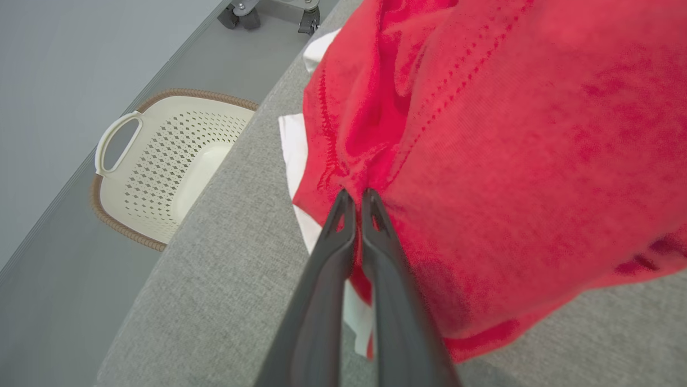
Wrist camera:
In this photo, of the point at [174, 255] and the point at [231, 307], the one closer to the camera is the point at [231, 307].
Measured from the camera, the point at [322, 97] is 5.3 in away.
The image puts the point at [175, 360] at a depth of 5.0 in.
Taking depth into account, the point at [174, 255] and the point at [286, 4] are 26.0 in apart.
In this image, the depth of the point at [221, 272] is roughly 5.4 in.
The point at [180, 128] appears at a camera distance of 20.5 in.
